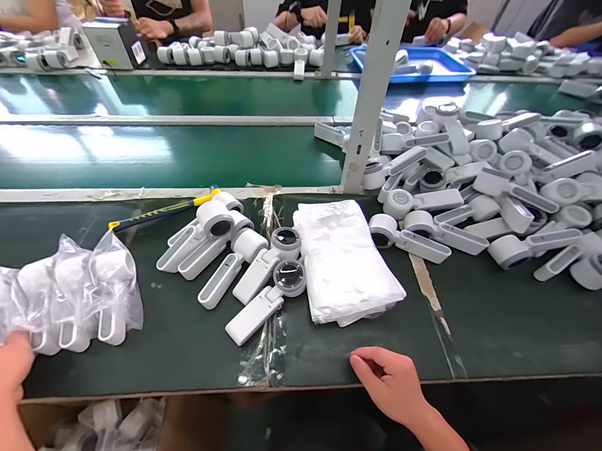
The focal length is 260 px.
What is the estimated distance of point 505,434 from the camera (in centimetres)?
56.0

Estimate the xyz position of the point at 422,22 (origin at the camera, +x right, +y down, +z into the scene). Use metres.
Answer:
(0.589, -0.986, 1.274)

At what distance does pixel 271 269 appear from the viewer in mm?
478

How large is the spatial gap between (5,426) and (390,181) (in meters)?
0.739

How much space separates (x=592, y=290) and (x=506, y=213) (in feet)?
0.693

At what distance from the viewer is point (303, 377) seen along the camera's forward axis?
420 mm

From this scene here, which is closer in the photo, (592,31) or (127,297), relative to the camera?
(127,297)

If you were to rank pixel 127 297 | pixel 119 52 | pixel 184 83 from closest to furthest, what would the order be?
pixel 127 297 < pixel 119 52 < pixel 184 83

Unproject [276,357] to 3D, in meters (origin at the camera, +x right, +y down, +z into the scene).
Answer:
(-0.041, 0.220, 0.435)

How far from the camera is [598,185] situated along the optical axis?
58.6 cm

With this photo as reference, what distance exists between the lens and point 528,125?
678 millimetres

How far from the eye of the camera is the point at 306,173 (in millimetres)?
994

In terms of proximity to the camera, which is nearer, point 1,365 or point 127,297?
point 1,365

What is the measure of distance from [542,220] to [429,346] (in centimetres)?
39.1

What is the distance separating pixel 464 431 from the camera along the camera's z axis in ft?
1.877

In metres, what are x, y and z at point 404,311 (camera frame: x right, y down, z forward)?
(0.196, 0.164, 0.498)

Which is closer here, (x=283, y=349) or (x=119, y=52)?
(x=283, y=349)

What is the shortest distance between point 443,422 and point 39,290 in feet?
2.167

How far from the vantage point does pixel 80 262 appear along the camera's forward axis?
18.13 inches

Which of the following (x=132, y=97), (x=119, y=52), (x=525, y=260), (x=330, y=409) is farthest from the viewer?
(x=132, y=97)

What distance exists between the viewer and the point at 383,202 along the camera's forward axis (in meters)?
0.629

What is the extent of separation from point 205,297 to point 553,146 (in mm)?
894

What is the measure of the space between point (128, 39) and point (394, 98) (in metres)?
1.174
